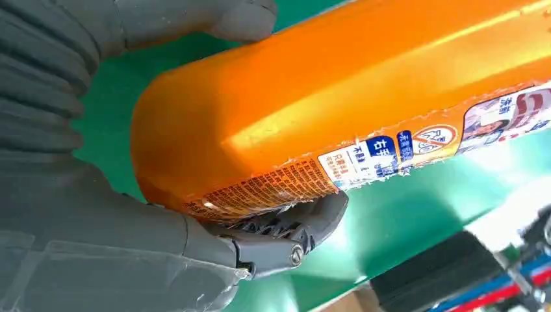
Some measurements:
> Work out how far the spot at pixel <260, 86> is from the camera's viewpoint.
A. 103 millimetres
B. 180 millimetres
A.
